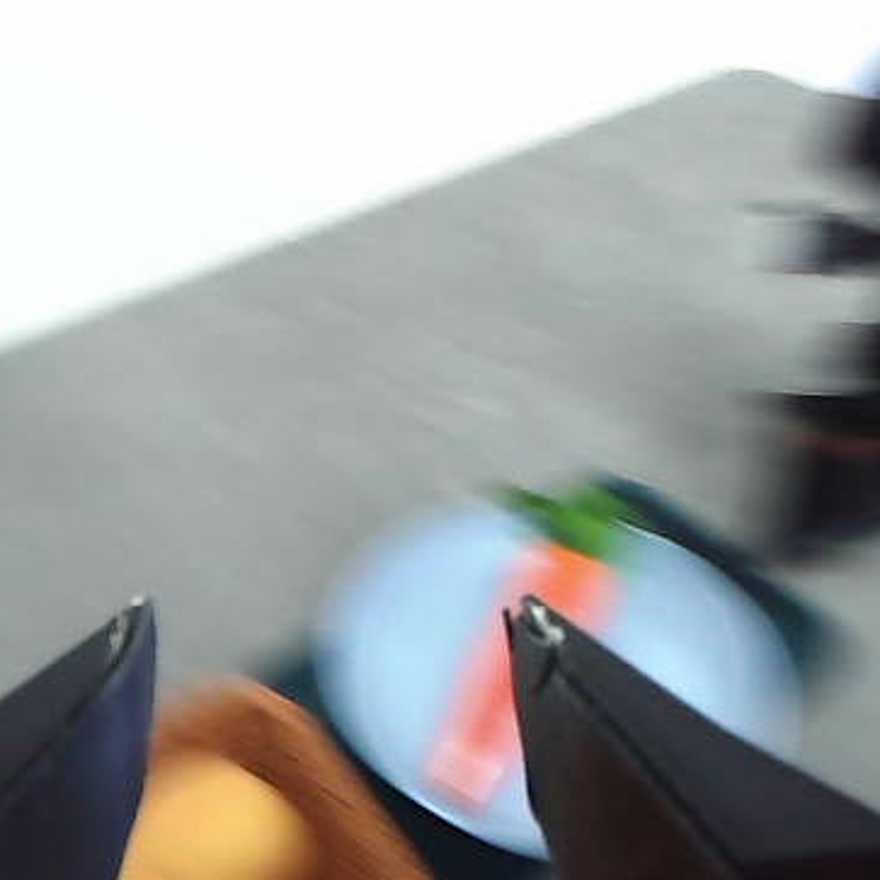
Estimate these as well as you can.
> up or down, gripper frame, gripper line to the yellow-brown potato, how far
Options: 231 mm up | 231 mm down
231 mm down
> Is the gripper to the left of the yellow-brown potato in the image?
Options: No | Yes
No
> Suppose you drive the end effector forward by 500 mm. Would you still come up short of the yellow-brown potato?
Options: No | Yes
No
